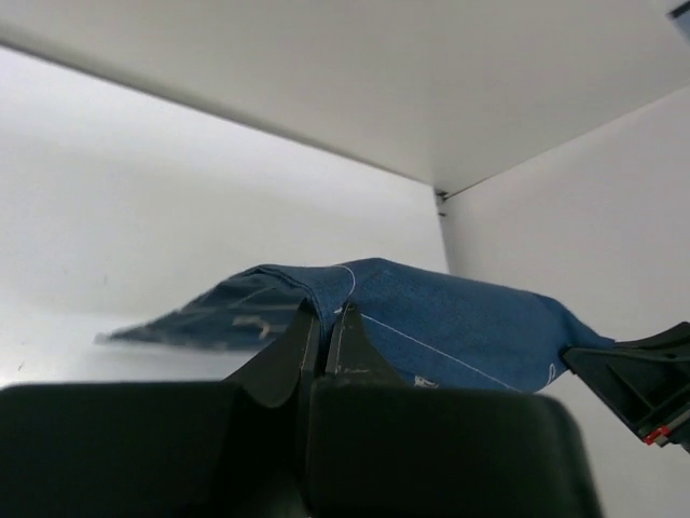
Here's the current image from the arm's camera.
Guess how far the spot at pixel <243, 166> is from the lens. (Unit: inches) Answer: The depth is 29.8 in.
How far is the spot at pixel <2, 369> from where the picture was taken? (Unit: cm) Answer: About 46.9 cm.
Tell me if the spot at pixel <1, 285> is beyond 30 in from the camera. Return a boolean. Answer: False
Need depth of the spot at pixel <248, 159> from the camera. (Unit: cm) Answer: It's about 77.0 cm away.
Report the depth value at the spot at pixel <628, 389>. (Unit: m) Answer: Approximately 0.350 m.
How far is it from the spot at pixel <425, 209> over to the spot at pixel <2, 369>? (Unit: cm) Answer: ~86.9 cm
